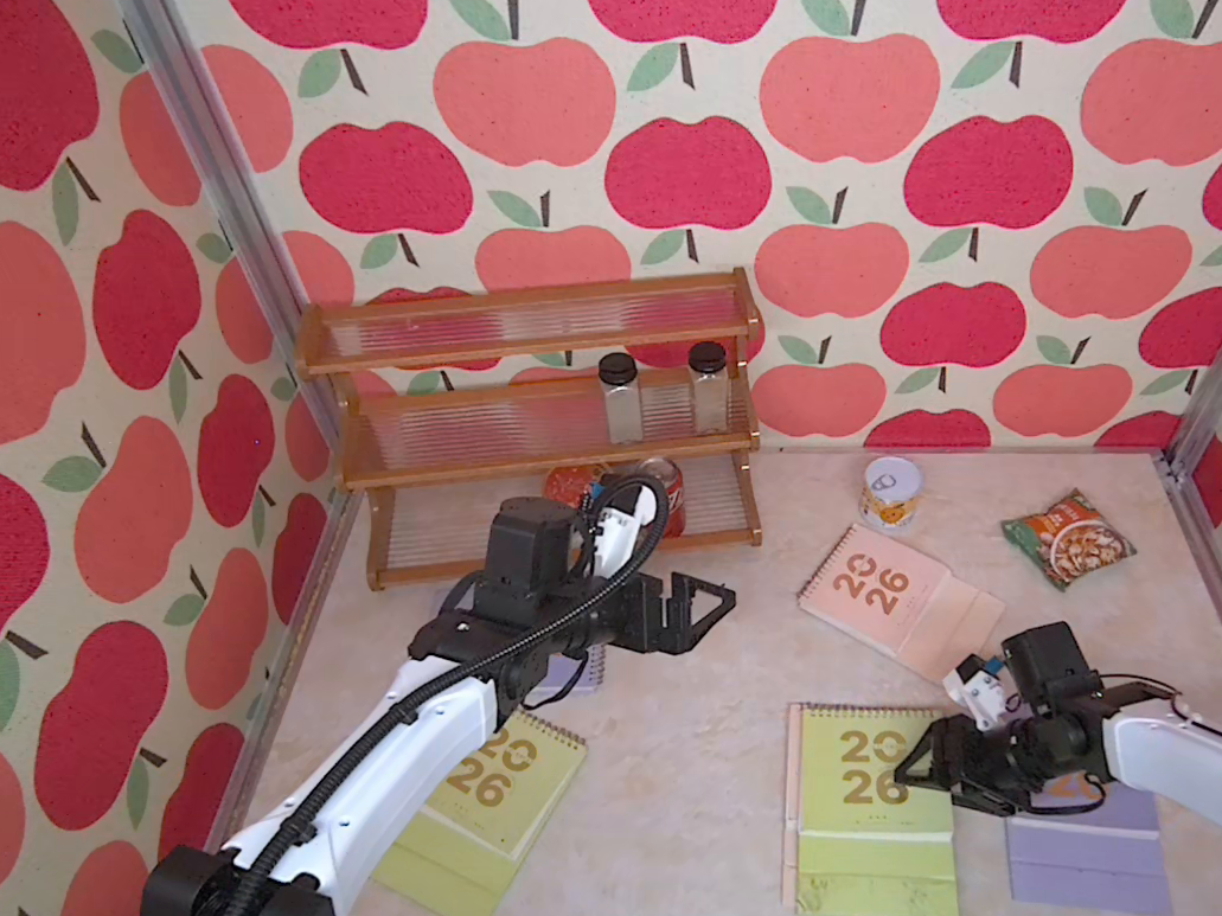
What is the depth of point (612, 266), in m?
1.042
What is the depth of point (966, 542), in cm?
113.2
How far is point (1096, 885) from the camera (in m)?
0.858
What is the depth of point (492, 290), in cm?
106.3
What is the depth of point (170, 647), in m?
0.858
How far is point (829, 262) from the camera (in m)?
1.049
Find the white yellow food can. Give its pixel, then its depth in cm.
(891, 485), 111.3 cm
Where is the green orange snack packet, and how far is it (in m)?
(1069, 540), 1.093 m
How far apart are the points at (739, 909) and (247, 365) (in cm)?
81.3
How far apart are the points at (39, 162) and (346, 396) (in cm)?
36.6
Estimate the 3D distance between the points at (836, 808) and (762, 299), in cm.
61.4
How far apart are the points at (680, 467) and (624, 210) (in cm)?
30.3
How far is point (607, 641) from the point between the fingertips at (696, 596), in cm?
11.9
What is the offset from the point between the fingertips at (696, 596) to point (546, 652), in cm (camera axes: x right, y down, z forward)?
-10.6, 2.9, -17.0
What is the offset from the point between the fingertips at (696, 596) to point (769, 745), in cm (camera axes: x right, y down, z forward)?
7.7, 17.4, 14.0
